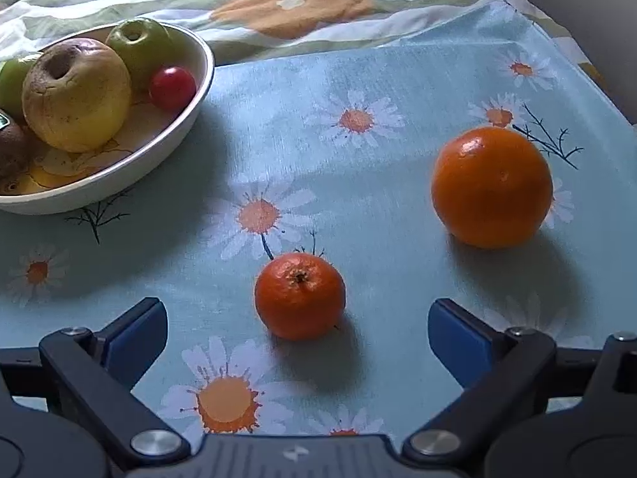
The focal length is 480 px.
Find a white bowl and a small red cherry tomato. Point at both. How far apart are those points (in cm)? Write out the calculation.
White bowl: at (193, 57), depth ≈ 31.2 cm
Small red cherry tomato: at (172, 86), depth ≈ 28.9 cm
Gap in the image plane ≈ 2.7 cm
Depth gap = 31.2 − 28.9 = 2.3 cm
Straight-line distance = √(gap in the image plane² + depth gap²) = √(2.7² + 2.3²) = 3.5 cm
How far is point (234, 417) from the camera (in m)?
0.177
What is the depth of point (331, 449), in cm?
5.6
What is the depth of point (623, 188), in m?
0.241
